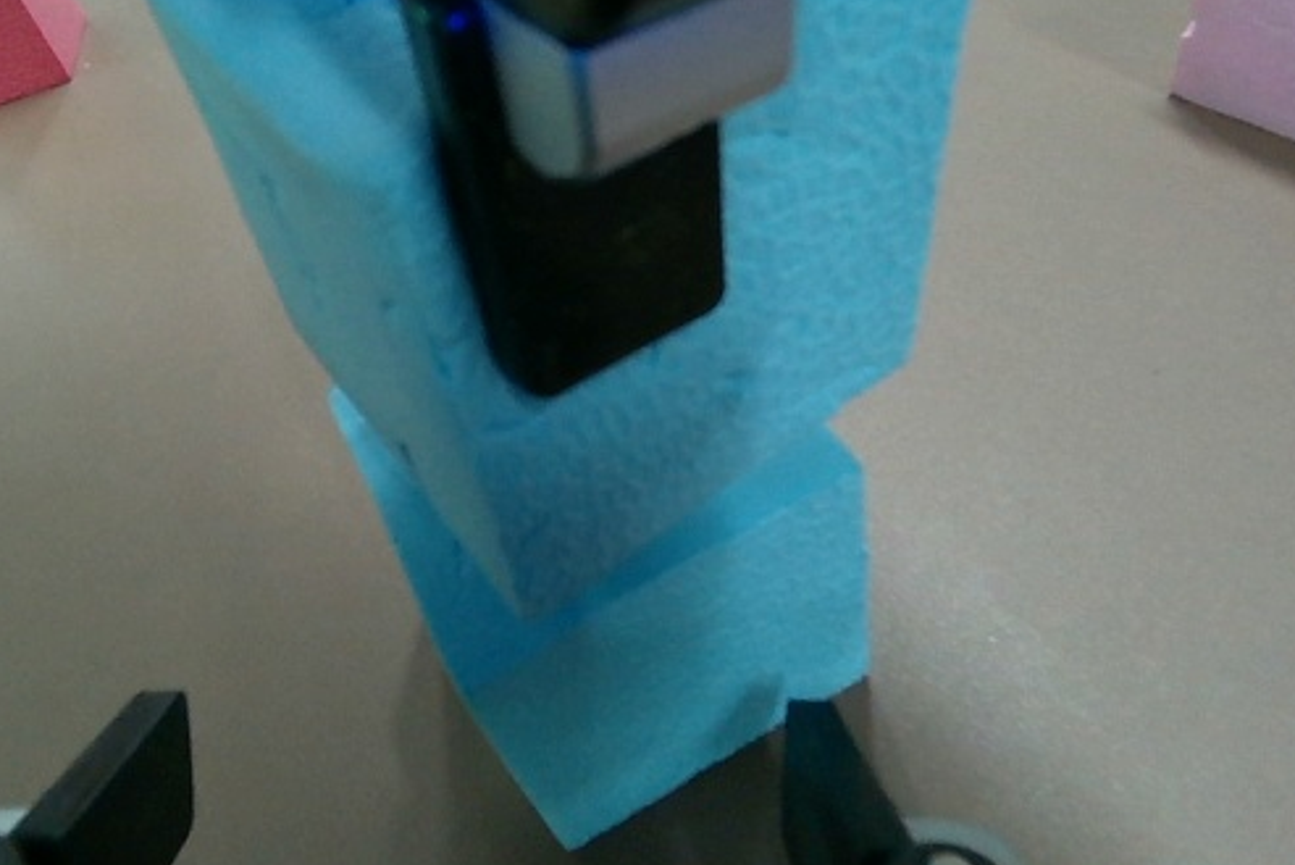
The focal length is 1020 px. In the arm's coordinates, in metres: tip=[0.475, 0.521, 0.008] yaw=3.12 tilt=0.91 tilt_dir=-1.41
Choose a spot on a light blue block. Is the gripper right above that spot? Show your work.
Light blue block: at (279, 19)
Where the gripper would land: (496, 721)
Gap right in the image ≈ 0.011 m, ignoring height (the point only appears left of the landing spot because of the viewpoint)
Gap up in the image ≈ 0.016 m
Image right, in the arm's axes = (cos(yaw), sin(yaw)) = (cos(3.12), sin(3.12)) = (-1.000, 0.022)
Image up, in the arm's axes = (-sin(yaw), cos(yaw)) = (-0.022, -1.000)
Move = gap right × image right + gap up × image up = 0.011 × (-1.000, 0.022) + 0.016 × (-0.022, -1.000) = (-0.011, -0.016) m
Target = tip + move = (0.475, 0.521) + (-0.011, -0.016) = (0.464, 0.505) m
Distance to move = √((-0.011)² + (-0.016)²) = 0.019 m
Lined up (within 0.02 m)? 0.019 < 0.02, so yes
